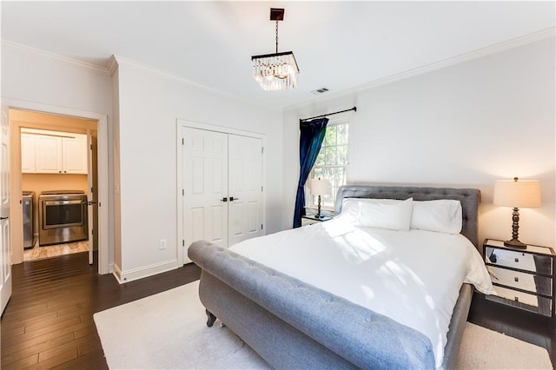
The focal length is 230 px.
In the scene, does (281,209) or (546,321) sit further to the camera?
(281,209)

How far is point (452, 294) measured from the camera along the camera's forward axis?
4.51 feet

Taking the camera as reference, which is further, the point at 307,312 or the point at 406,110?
the point at 406,110

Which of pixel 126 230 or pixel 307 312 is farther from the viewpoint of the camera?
pixel 126 230

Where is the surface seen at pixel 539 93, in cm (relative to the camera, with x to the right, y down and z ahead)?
(259, -91, 231)

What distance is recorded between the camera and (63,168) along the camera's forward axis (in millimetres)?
4598

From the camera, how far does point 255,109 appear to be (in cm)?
430

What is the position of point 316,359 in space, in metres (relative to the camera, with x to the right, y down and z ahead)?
(0.19, 0.85, 1.14)

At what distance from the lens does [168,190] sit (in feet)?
10.5

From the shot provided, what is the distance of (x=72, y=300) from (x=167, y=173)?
65.8 inches

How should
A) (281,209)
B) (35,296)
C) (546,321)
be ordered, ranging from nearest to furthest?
(546,321)
(35,296)
(281,209)

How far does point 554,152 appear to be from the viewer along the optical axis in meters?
2.24

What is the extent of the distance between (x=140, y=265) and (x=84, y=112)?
2007mm

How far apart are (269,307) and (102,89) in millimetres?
3387

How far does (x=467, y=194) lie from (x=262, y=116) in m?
3.32

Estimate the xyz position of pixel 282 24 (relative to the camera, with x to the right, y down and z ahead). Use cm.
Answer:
(4, -146, 213)

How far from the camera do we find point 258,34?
2273 millimetres

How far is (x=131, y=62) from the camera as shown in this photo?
2.79 m

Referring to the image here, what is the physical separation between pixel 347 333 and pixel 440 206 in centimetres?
226

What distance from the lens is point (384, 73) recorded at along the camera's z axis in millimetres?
3123

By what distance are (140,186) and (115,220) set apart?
549 millimetres

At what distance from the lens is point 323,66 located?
116 inches

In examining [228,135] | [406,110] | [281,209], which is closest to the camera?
[406,110]
